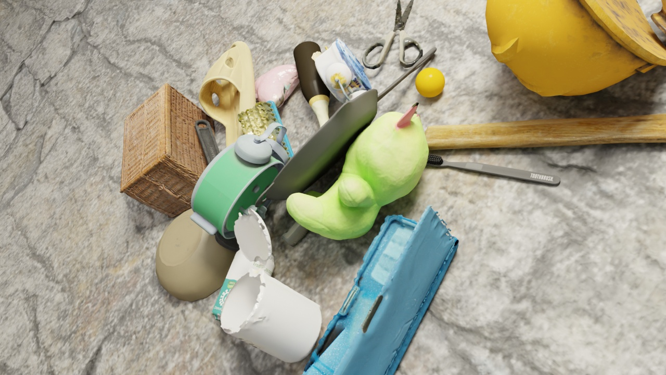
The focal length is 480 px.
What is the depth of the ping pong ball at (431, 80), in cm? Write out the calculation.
Edge pixels: (430, 67), (430, 97)
Physical size: about 4.2 cm
Apparent size = 97 - 67 = 30 px
Distance = focal length * physical size / apparent size = 480 * 4.2 / 30 = 67.2 cm
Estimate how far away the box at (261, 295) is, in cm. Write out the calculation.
Edge pixels: (234, 226), (313, 347)
Physical size: about 16.5 cm
Apparent size = sqrt((313 - 234)^2 + (347 - 226)^2) = 145 px
Distance = focal length * physical size / apparent size = 480 * 16.5 / 145 = 54.6 cm
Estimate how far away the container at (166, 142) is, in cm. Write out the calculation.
Edge pixels: (169, 84), (169, 217)
Physical size: about 22.5 cm
Apparent size = 217 - 84 = 133 px
Distance = focal length * physical size / apparent size = 480 * 22.5 / 133 = 81.2 cm
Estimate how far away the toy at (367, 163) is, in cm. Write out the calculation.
Edge pixels: (290, 216), (417, 103)
Physical size: about 20.6 cm
Apparent size = sqrt((417 - 290)^2 + (216 - 103)^2) = 170 px
Distance = focal length * physical size / apparent size = 480 * 20.6 / 170 = 58.2 cm
